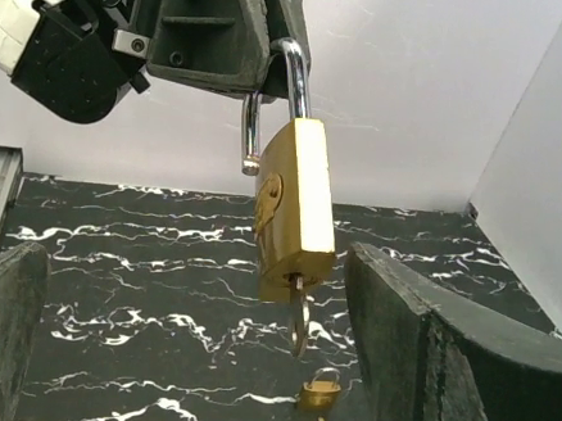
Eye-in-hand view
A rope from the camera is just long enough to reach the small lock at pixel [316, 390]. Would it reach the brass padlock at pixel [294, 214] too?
yes

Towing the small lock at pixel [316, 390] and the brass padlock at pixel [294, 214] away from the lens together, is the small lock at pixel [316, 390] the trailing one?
no

